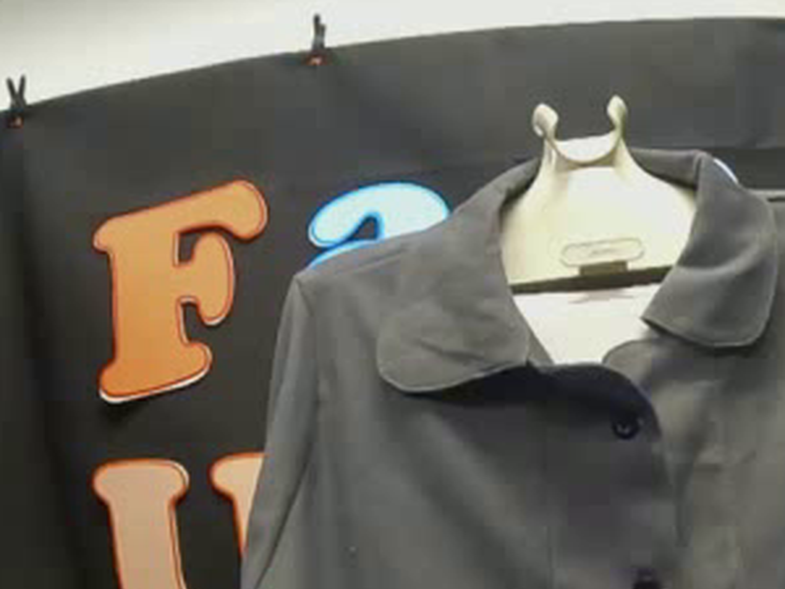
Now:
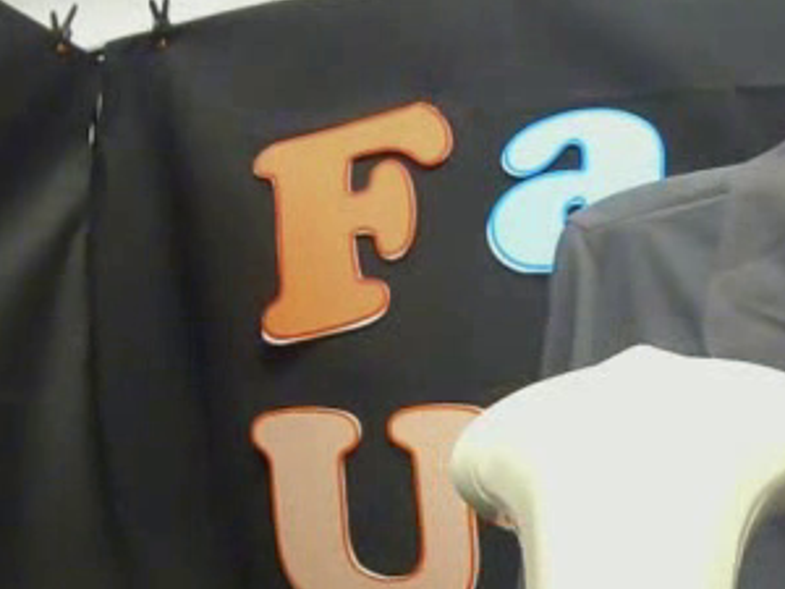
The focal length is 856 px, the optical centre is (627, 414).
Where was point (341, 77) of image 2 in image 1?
[173, 156]
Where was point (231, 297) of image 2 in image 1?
[74, 358]
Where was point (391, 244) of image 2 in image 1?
[211, 310]
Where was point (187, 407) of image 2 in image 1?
[36, 458]
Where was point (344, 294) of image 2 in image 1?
[171, 356]
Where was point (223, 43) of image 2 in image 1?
[71, 122]
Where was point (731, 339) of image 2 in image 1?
[395, 361]
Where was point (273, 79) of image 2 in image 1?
[113, 158]
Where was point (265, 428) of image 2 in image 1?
[105, 478]
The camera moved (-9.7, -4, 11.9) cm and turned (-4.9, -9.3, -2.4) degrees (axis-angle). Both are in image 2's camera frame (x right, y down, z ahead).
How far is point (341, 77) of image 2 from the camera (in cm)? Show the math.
Same point in image 1: (173, 156)
Lens distortion: too large to triangulate
Depth ≈ 112.9 cm
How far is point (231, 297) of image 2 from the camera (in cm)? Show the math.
Same point in image 1: (74, 358)
Lens distortion: too large to triangulate
Depth ≈ 110.1 cm
